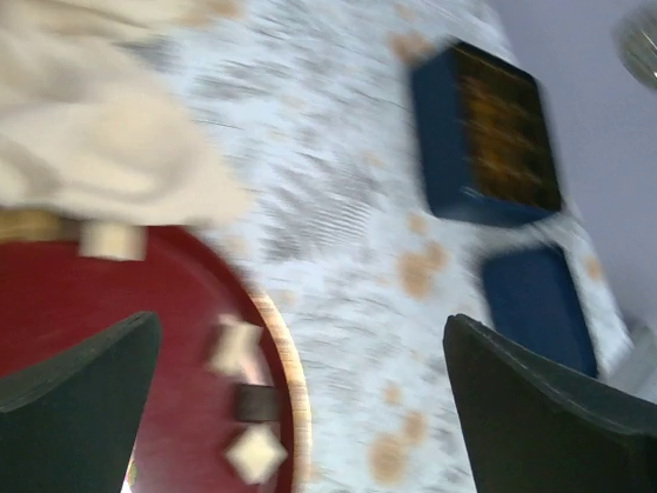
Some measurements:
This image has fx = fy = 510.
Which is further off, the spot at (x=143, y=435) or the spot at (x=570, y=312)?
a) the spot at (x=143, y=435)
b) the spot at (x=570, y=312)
b
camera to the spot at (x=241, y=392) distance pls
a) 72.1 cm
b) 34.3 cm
b
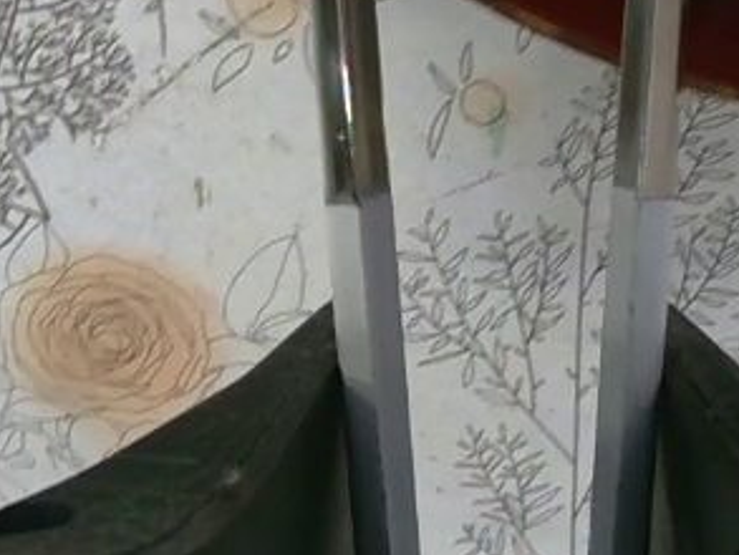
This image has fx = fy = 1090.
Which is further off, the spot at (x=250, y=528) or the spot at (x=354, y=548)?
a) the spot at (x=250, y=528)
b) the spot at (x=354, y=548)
b
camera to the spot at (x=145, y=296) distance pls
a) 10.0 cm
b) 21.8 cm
b
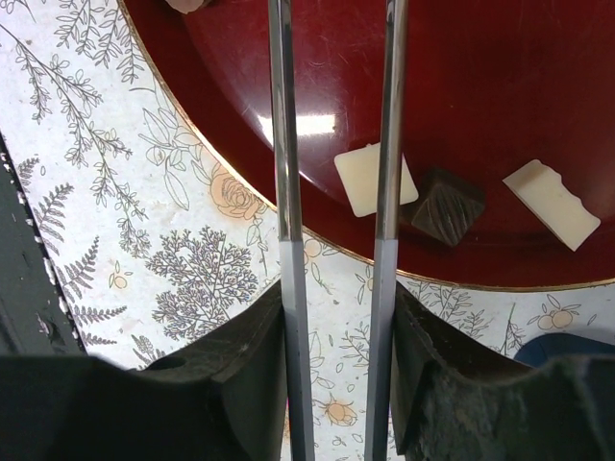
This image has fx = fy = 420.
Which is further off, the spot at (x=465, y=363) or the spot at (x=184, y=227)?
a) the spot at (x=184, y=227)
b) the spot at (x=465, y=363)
a
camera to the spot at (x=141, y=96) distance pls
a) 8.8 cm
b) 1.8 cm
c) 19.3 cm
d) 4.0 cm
c
